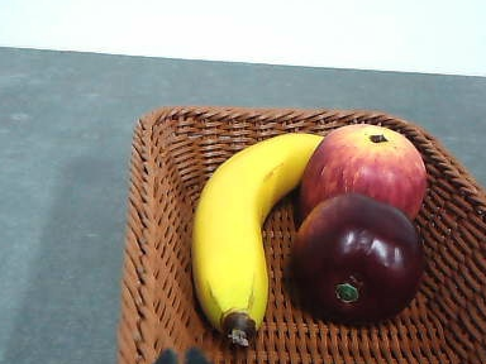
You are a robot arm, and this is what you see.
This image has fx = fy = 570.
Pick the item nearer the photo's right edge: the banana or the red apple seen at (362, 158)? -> the red apple
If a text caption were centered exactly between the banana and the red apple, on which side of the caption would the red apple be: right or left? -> right
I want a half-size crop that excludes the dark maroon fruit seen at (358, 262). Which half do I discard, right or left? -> right
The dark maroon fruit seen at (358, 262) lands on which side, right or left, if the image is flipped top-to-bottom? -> right
